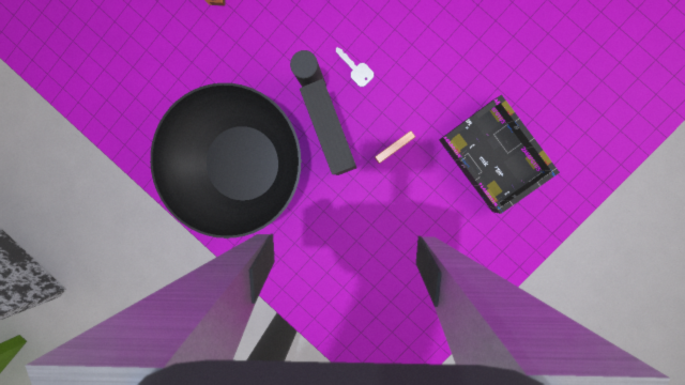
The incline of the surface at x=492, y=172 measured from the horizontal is 0 deg.
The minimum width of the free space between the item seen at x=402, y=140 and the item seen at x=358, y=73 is 0.07 meters.
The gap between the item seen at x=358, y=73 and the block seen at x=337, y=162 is 0.03 meters.
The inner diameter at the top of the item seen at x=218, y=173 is 0.16 meters.
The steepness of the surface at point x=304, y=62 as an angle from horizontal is 0 deg.
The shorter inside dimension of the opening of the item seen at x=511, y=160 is 0.06 meters.
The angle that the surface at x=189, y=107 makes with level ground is 63 deg.
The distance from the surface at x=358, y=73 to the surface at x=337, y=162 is 0.13 meters.
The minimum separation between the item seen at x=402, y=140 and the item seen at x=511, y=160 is 0.03 meters.
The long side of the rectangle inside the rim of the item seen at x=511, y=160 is 0.09 meters.
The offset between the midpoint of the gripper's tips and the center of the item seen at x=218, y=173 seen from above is 0.14 meters.
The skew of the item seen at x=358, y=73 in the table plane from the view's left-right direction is 47 deg.
